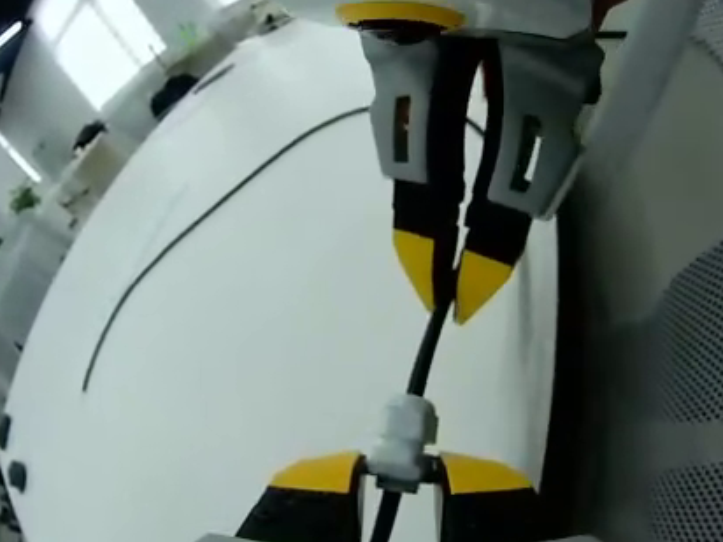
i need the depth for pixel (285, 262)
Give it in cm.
Its depth is about 35.5cm.
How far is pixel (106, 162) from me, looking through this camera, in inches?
Its depth is about 109.2in.
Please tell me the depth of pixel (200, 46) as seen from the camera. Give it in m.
Pixel (200, 46) sits about 2.216m away.
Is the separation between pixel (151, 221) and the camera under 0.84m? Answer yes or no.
yes
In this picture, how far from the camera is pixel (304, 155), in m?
Close to 0.461m.
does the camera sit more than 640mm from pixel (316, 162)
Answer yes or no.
no
